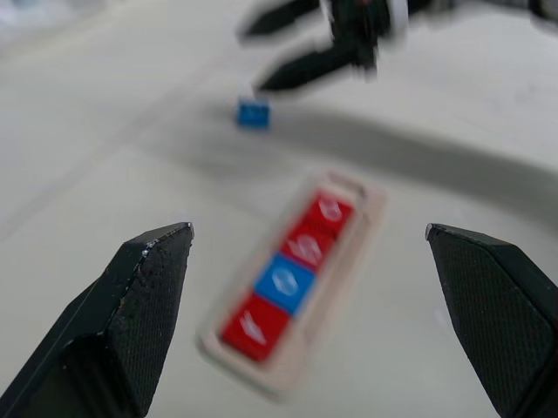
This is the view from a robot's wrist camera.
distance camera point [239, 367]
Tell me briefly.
18.1 centimetres.
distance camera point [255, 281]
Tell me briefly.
20.9 centimetres.
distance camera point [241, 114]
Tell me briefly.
31.1 centimetres.
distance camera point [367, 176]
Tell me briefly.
28.3 centimetres.
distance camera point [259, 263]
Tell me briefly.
22.3 centimetres.
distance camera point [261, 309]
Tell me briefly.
19.8 centimetres.
